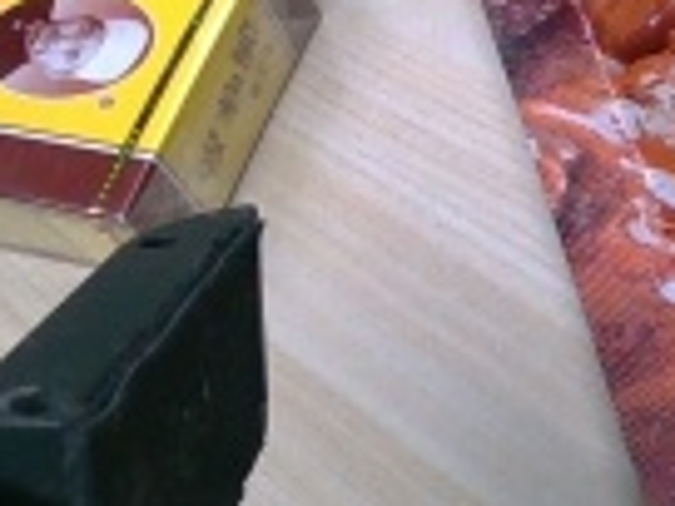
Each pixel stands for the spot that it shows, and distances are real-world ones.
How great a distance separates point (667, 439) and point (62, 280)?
0.350ft

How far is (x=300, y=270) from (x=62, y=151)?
0.134 ft

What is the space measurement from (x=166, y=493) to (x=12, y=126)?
0.376ft

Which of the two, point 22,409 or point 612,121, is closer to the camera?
point 22,409

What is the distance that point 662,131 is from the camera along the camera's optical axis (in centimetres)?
15.9

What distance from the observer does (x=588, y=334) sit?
0.157m

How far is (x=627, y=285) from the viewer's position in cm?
15.2

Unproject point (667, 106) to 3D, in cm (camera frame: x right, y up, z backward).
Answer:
(5.1, 2.3, -16.0)

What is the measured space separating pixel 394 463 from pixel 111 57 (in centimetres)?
8.0

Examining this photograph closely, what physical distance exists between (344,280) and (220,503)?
87 mm

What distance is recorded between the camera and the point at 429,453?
6.20 inches

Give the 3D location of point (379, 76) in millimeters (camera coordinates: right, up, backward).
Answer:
(8, 31, -192)

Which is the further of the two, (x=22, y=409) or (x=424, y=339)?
(x=424, y=339)

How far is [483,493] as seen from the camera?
15.2 cm

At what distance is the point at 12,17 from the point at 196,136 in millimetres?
43

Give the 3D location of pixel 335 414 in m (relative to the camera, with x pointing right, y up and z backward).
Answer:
(0.000, -0.024, -0.165)

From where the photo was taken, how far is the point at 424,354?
0.165 meters

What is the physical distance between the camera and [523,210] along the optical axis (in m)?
0.170

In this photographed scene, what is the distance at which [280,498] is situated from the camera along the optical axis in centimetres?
16.2

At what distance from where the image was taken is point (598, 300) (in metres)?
0.154
